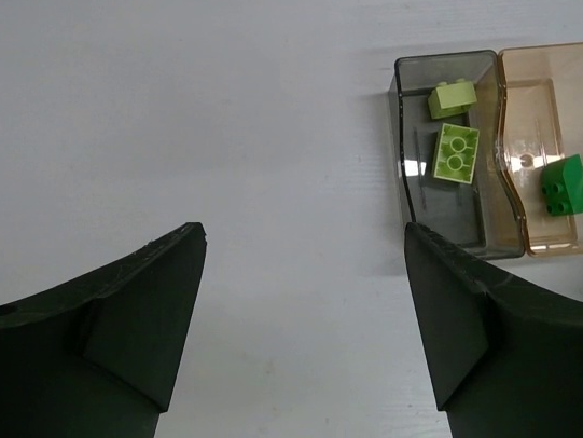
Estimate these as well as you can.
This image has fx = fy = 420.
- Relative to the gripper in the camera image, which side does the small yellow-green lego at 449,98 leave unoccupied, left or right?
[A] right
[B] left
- [B]
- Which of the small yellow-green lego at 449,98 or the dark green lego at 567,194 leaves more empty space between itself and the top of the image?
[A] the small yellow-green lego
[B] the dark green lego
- [B]
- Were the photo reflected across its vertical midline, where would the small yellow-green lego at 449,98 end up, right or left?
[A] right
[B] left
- [B]
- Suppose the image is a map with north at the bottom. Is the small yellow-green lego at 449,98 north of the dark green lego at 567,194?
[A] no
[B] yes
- [A]
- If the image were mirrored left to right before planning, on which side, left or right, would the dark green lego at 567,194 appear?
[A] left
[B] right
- [A]
